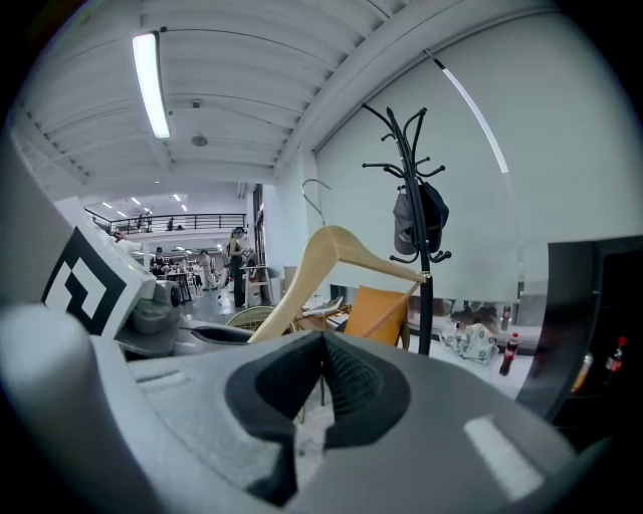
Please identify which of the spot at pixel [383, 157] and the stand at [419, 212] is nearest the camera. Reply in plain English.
That's the stand at [419, 212].
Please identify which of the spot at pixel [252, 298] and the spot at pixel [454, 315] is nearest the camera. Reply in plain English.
That's the spot at pixel [454, 315].
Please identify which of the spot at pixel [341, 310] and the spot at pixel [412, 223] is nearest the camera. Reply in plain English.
That's the spot at pixel [412, 223].
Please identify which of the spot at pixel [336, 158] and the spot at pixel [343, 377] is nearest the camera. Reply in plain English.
That's the spot at pixel [343, 377].
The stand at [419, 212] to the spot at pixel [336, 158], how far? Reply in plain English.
Somewhere around 148.6 cm.
